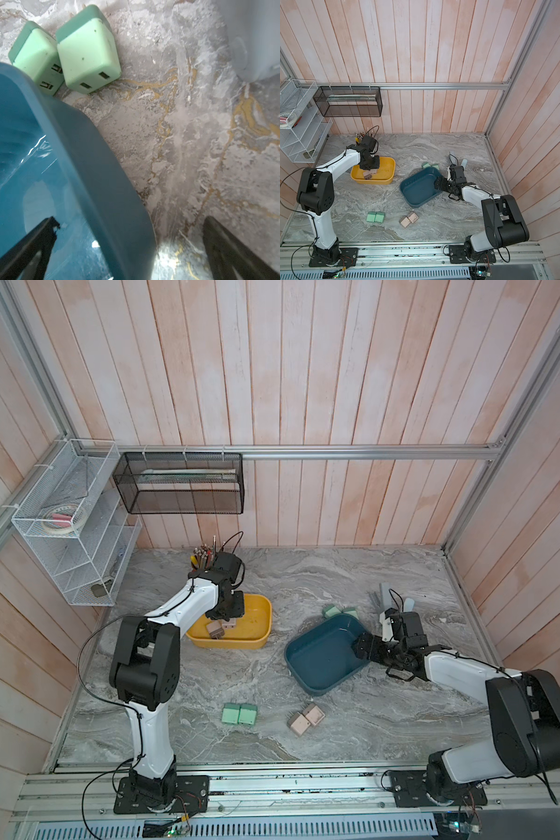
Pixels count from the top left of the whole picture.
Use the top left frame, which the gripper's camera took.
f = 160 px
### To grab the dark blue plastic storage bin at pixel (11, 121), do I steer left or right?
Pretty sure it's left.

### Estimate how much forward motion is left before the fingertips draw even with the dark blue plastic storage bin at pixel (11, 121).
About 2.3 in, forward only.

